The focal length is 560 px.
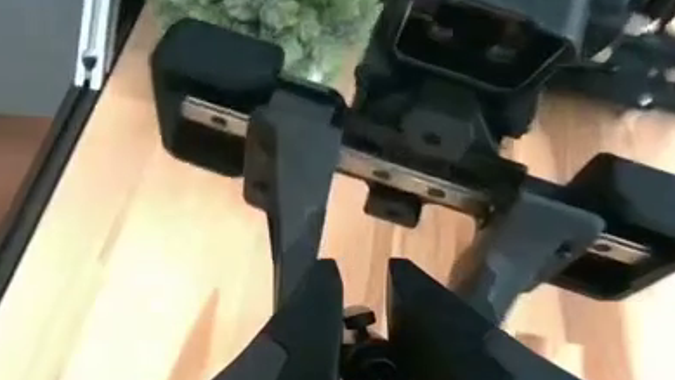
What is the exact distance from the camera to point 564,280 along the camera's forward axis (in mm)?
203

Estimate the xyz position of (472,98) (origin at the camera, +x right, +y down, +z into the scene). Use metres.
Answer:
(0.042, -0.029, 0.177)

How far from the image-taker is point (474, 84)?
175 millimetres

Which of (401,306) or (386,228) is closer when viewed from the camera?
(401,306)

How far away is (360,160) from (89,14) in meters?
0.291

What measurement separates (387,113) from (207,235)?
0.211 meters

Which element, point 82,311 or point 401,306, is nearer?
point 401,306

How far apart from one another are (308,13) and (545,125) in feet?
0.745

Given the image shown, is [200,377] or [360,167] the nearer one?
[360,167]

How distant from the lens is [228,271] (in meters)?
0.349

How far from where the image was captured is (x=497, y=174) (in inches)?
7.37

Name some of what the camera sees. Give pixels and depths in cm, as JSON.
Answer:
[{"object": "black pen", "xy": [370, 368], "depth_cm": 8.6}]

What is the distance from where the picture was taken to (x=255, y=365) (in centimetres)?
6.6

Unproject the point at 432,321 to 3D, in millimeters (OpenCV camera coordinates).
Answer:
(13, 18, 79)

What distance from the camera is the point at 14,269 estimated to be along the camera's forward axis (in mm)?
327

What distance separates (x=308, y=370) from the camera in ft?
0.211

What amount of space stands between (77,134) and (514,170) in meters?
0.304

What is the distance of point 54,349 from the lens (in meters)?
0.309
